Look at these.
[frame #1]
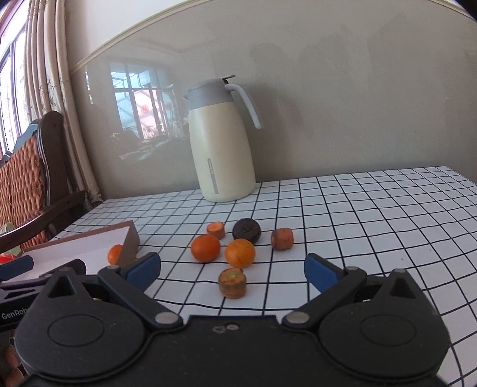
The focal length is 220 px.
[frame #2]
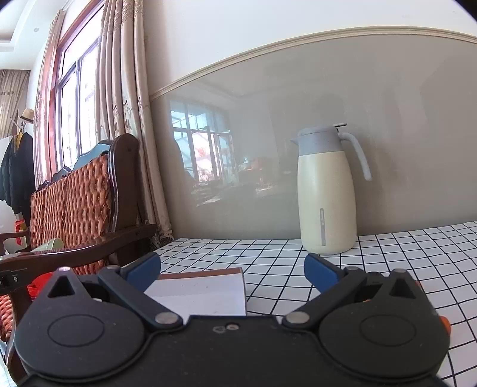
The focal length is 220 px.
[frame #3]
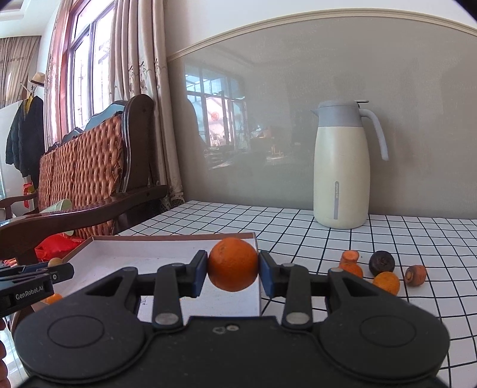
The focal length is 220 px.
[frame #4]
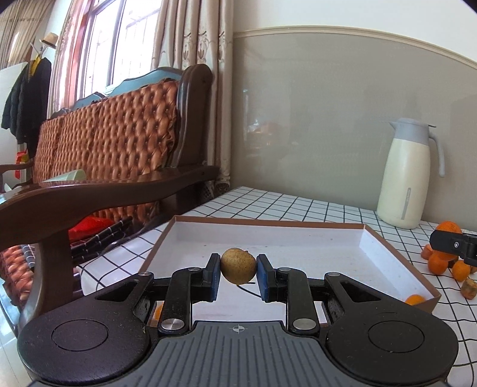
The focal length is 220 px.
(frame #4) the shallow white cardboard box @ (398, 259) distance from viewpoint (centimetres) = 24.5
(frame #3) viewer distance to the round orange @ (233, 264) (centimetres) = 12.0
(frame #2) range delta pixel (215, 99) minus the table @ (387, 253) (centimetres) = 27.6
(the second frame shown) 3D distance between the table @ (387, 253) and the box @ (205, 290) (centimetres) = 36.4
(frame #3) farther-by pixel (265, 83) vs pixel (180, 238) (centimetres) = 18.6
